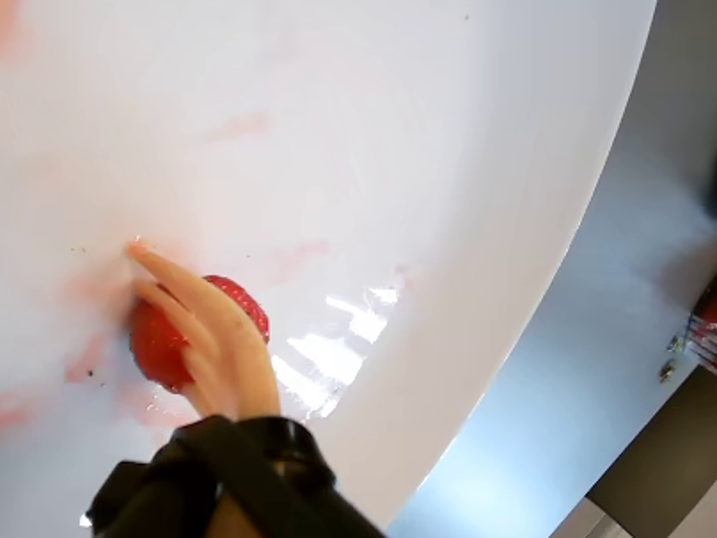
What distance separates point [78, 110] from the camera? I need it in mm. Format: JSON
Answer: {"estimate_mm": 142}
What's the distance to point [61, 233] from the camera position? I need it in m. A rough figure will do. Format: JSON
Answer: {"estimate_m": 0.15}
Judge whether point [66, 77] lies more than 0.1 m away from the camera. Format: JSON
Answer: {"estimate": true}
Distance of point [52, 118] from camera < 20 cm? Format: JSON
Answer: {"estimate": true}
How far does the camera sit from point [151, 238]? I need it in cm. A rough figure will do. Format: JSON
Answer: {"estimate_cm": 17}
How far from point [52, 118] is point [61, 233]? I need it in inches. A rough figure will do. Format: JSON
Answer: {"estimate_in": 1}
